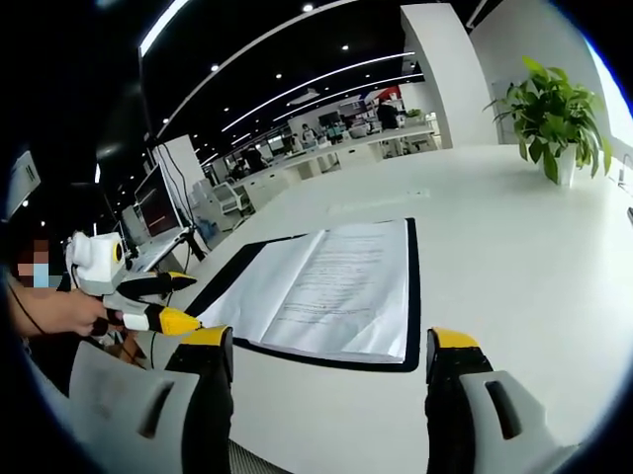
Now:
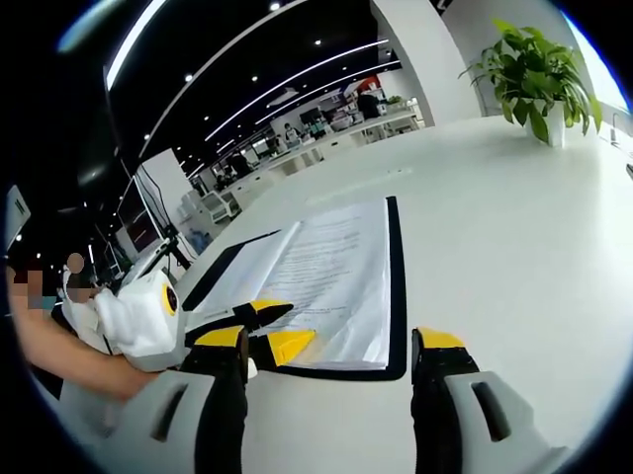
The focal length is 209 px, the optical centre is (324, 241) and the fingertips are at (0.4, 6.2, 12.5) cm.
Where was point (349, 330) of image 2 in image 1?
[374, 328]
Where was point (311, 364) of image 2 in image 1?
[339, 356]
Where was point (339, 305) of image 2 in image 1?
[365, 307]
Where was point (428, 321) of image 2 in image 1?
[444, 324]
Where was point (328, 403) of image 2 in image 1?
[353, 388]
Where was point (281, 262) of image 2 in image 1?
[309, 265]
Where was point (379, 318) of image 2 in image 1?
[400, 320]
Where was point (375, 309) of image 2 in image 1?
[397, 313]
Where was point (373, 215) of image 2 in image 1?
[394, 234]
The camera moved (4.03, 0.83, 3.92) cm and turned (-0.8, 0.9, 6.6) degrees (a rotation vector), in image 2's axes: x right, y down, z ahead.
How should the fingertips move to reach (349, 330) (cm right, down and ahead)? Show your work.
Same point in image 1: (374, 328)
Lens distortion: too large to triangulate
Estimated depth ≈ 17.0 cm
Right of the camera ≈ 2.1 cm
Down from the camera ≈ 7.8 cm
From the fingertips = (right, down, depth) − fingertips = (2.1, 7.8, 17.0) − (0.4, 6.2, 12.5) = (1.7, 1.6, 4.5) cm
Would closing now pinch that exact spot? no
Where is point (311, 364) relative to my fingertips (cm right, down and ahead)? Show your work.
Same point in image 1: (339, 356)
Lens distortion: too large to triangulate
Estimated depth ≈ 16.3 cm
Right of the camera ≈ -1.2 cm
Down from the camera ≈ 11.0 cm
From the fingertips = (right, down, depth) − fingertips = (-1.2, 11.0, 16.3) − (0.4, 6.2, 12.5) = (-1.6, 4.8, 3.8) cm
Would closing now pinch that exact spot? no
